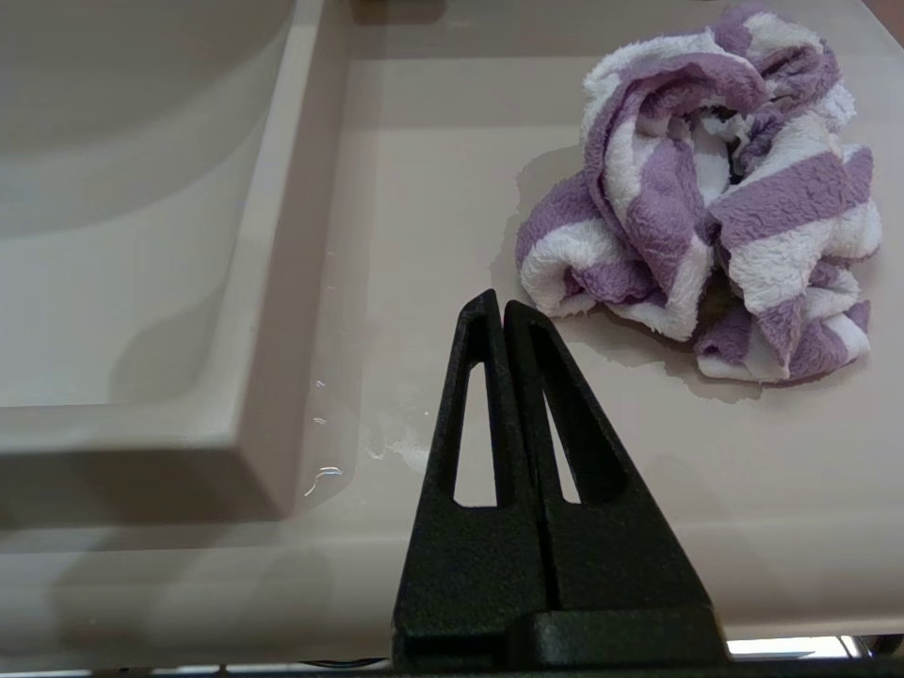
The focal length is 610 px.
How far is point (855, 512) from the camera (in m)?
0.21
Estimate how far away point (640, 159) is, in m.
0.23
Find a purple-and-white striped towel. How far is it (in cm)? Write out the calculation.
Pixel: (704, 208)
Edge pixels: (581, 134), (879, 245)
Span in pixels = √((879 − 581)² + (245 − 134)²) = 318 px
Actual span ≈ 13.4 cm
Distance from the camera = focal length × actual span ÷ span in pixels = 610 × 13.4 ÷ 318 = 25.7 cm
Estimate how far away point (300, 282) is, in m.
0.26
